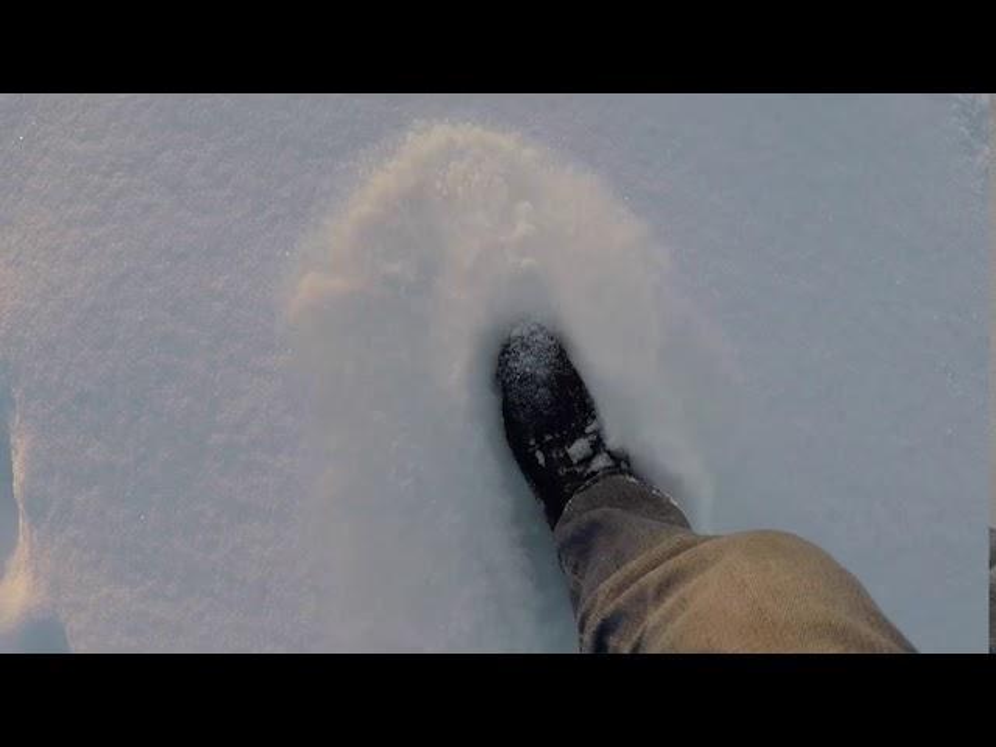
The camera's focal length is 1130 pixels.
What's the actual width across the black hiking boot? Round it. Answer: 10 cm.
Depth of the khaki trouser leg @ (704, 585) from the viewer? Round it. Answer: 91 cm.
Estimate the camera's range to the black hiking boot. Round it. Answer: 120 cm.
